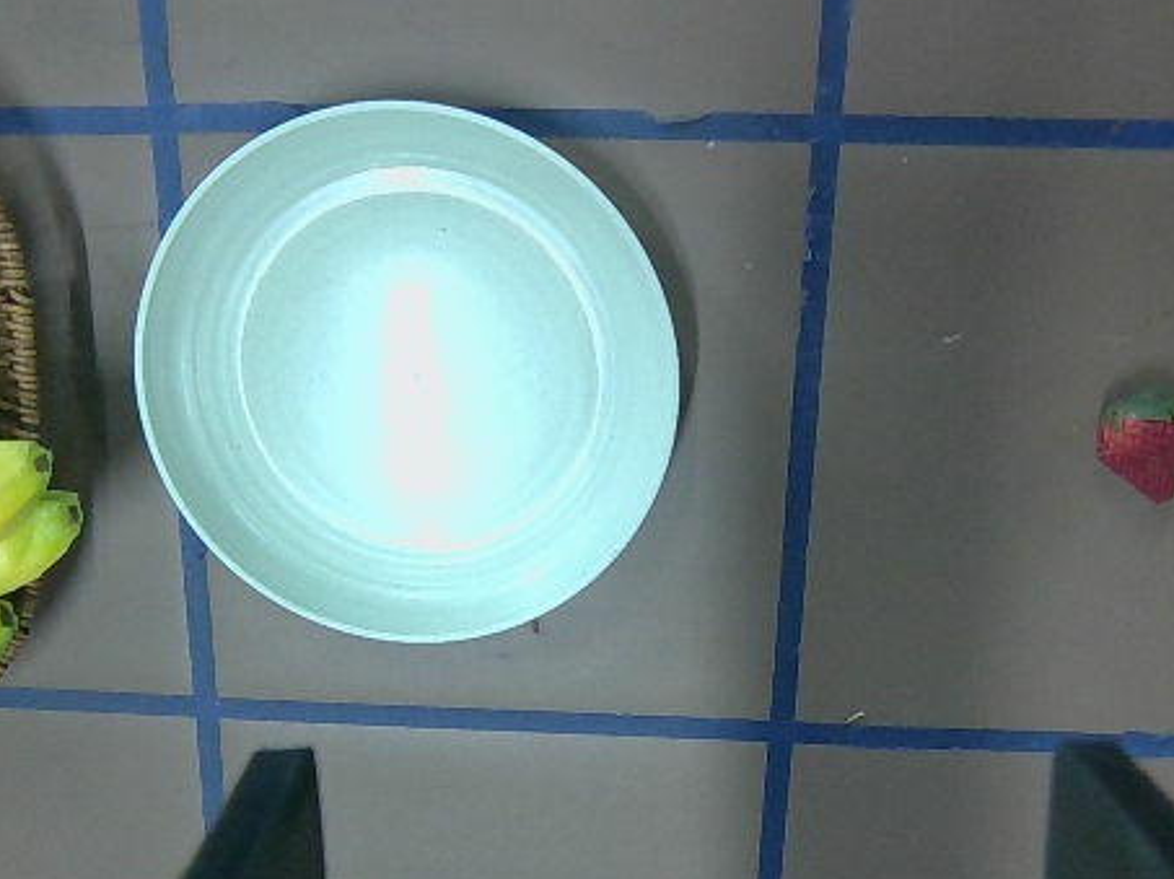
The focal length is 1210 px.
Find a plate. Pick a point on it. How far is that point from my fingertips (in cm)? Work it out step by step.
Where the fingertips would meet: at (683, 767), depth ≈ 15.9 cm
Plate: at (408, 374), depth ≈ 45.4 cm
Forward = object depth − fingertip depth = 45.4 − 15.9 = 29.5 cm
Right of the fingertips ≈ -8.2 cm
Down from the fingertips ≈ -7.6 cm
Straight-line distance = √(forward² + right² + down²) = √(29.5² + (-8.2)² + (-7.6)²) = 31.5 cm
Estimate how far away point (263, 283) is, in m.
0.444
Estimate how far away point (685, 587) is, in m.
0.480
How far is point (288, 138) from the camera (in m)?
0.414
